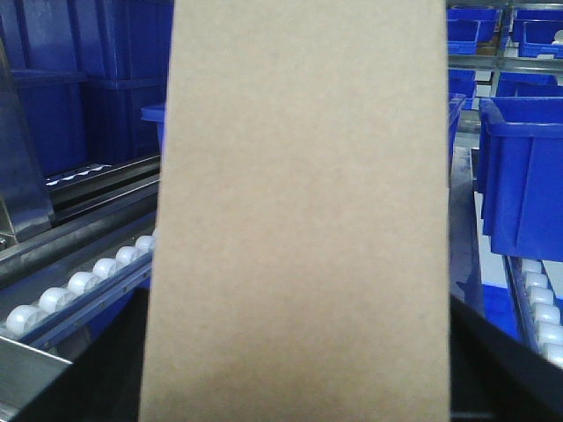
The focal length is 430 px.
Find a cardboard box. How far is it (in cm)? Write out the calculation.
Location: (303, 212)
Edge pixels: (158, 211), (447, 211)
Size in pixels = 447 - 158 = 289 px
True size ≈ 5.4 cm
Depth = focal length * true size / size in pixels = 430 * 5.4 / 289 = 8.0 cm
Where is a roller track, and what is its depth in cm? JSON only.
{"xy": [80, 294], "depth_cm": 46.4}
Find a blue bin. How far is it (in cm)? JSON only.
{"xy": [523, 176], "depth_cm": 49.3}
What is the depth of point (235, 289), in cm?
8.1
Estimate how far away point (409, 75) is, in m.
0.08
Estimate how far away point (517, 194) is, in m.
0.50
